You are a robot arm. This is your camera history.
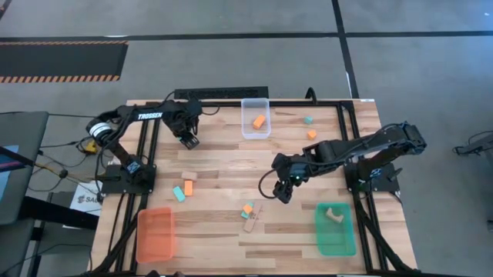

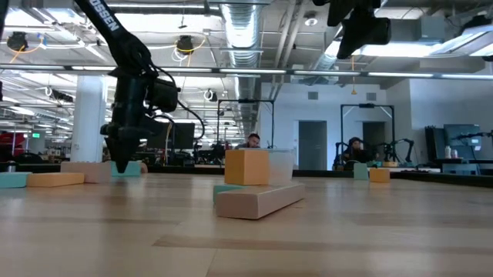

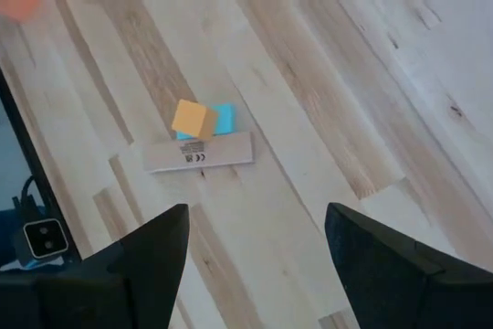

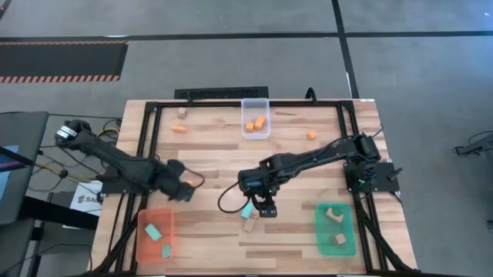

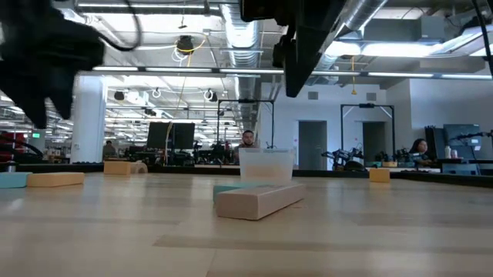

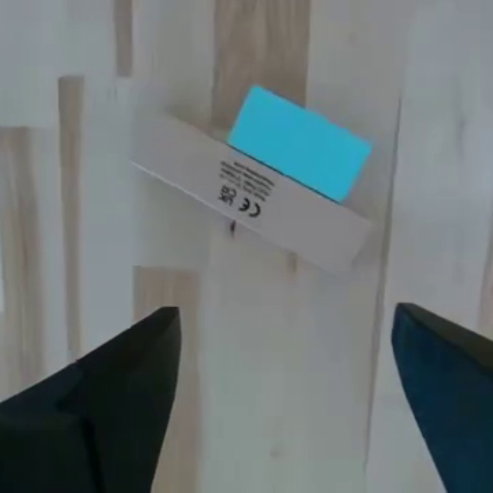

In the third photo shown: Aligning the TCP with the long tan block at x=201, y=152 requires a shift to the left.
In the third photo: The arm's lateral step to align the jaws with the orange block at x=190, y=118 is 4.7 cm left.
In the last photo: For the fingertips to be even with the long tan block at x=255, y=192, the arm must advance 11.2 cm.
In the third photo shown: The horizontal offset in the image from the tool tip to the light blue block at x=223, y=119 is 1.8 cm left.
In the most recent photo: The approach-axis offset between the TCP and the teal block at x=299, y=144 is 11.2 cm.
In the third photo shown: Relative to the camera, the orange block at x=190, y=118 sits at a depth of 27.3 cm.
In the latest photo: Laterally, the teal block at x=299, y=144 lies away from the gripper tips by 1.5 cm right.
